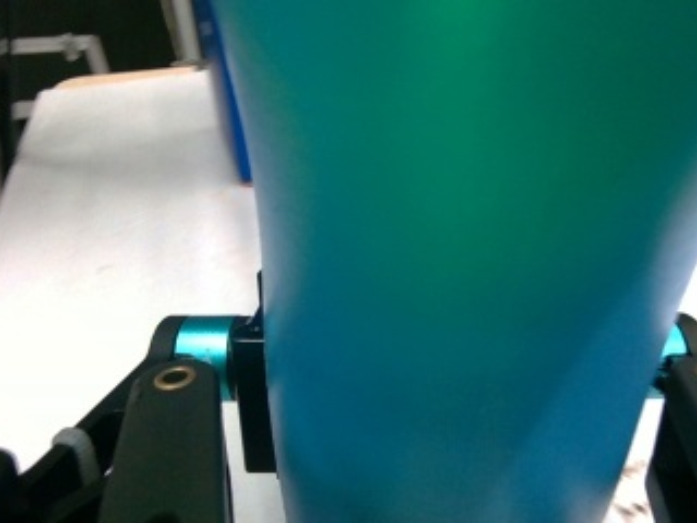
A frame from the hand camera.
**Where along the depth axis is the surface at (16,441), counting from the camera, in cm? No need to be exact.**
Its depth is about 18 cm.

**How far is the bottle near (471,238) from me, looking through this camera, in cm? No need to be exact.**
Somewhere near 5 cm.

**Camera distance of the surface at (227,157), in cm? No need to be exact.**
Roughly 34 cm from the viewpoint.

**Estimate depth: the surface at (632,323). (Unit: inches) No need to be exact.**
Maybe 2 in.

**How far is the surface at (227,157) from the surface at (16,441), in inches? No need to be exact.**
That's roughly 9 in.

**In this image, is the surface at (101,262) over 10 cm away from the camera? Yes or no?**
Yes.

